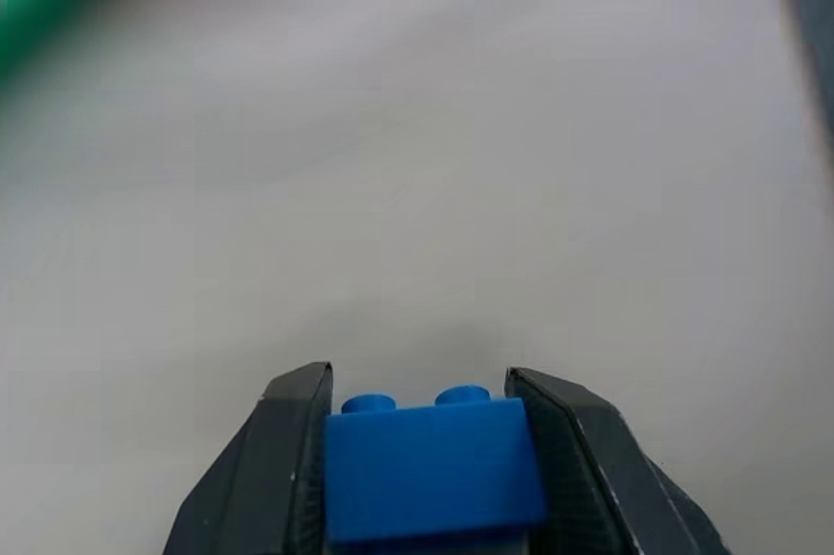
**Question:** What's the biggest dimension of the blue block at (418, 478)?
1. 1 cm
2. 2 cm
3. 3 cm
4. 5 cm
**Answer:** 3.

